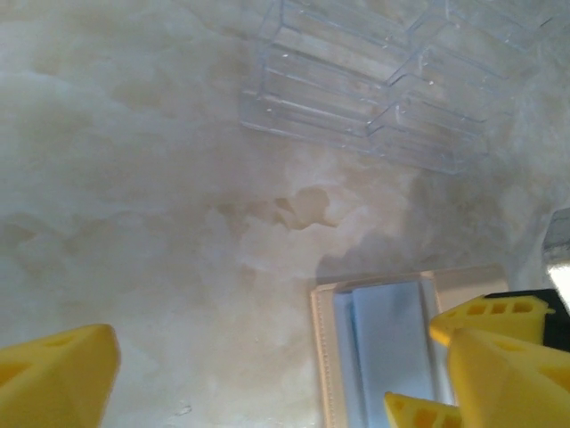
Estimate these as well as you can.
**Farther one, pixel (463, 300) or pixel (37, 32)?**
pixel (463, 300)

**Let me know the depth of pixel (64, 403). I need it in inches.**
3 inches

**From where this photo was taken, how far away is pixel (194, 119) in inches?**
8 inches

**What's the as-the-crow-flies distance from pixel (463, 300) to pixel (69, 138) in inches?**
11 inches

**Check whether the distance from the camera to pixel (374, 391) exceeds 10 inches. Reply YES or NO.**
NO

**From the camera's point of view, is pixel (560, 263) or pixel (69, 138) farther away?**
pixel (69, 138)

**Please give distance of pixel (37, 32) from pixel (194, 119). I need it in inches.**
3 inches

